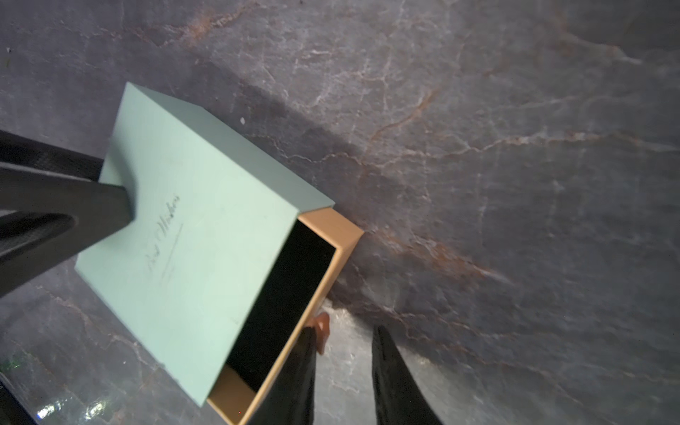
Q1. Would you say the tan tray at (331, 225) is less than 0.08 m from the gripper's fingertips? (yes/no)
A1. Yes

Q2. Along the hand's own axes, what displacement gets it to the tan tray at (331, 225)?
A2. Left: 0.004 m / up: 0.042 m / forward: 0.014 m

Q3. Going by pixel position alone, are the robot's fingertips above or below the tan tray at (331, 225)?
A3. Below

